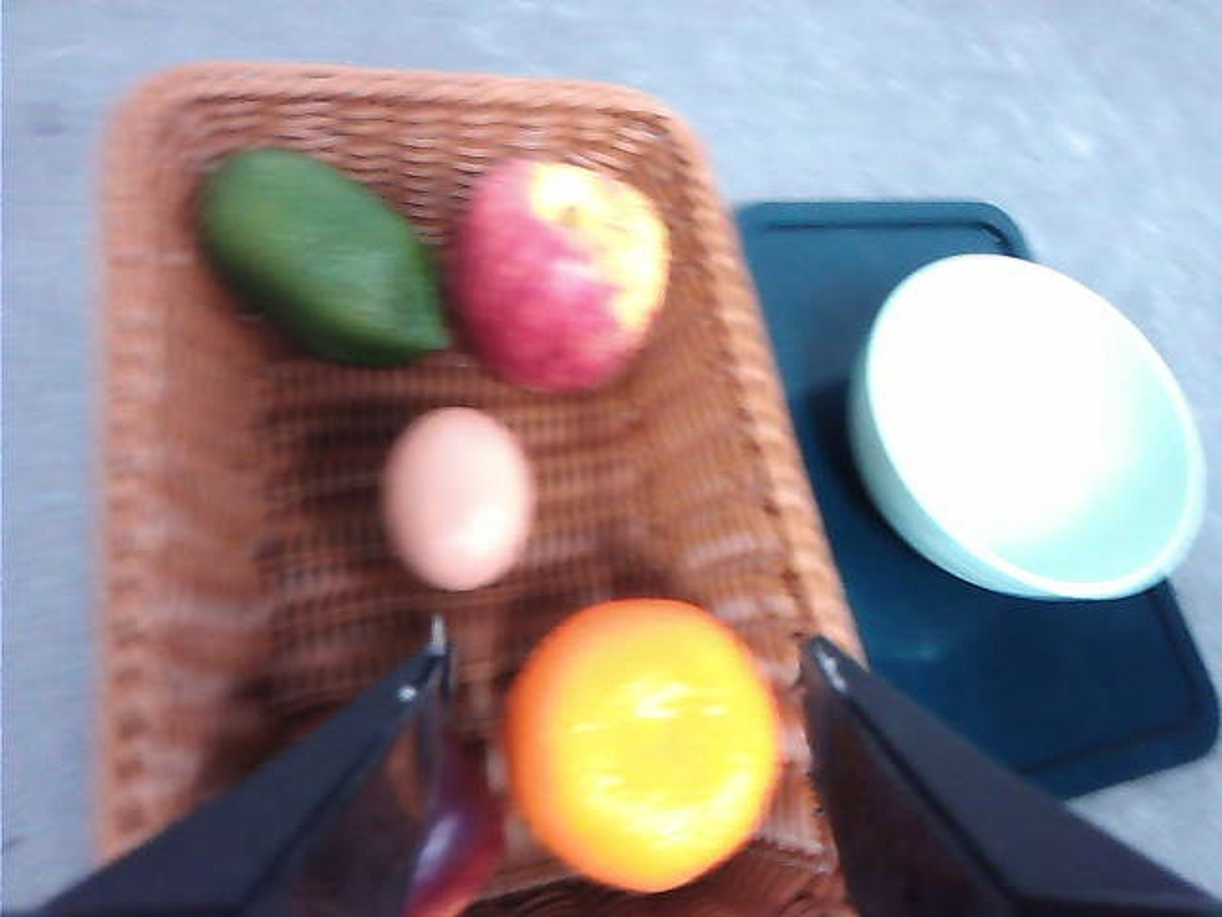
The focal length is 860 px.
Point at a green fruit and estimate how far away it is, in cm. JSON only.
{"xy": [321, 256], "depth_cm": 26.5}
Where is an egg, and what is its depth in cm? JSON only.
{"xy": [457, 495], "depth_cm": 26.0}
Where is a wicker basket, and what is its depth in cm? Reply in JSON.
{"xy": [172, 631], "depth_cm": 21.8}
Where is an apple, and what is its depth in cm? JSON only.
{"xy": [562, 270], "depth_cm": 26.6}
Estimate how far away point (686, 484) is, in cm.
30.6
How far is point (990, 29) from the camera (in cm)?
51.4
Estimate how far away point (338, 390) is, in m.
0.304
